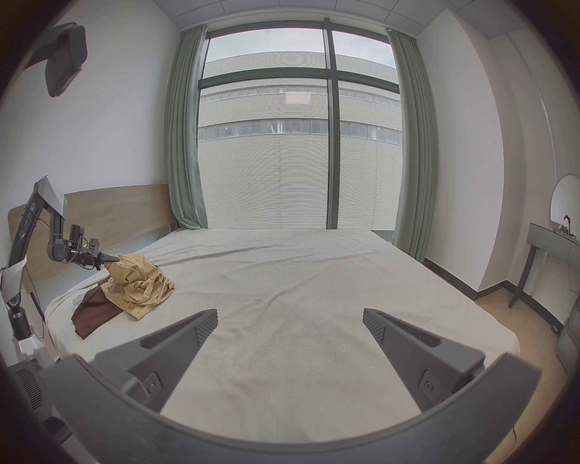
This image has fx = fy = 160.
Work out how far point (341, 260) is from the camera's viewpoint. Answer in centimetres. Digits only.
80.9
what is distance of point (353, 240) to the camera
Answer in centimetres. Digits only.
114.0
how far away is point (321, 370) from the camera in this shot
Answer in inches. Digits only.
10.9
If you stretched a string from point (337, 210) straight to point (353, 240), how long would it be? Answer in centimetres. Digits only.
40.8
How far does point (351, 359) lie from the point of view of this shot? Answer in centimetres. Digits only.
29.3
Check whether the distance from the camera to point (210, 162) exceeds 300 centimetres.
No.
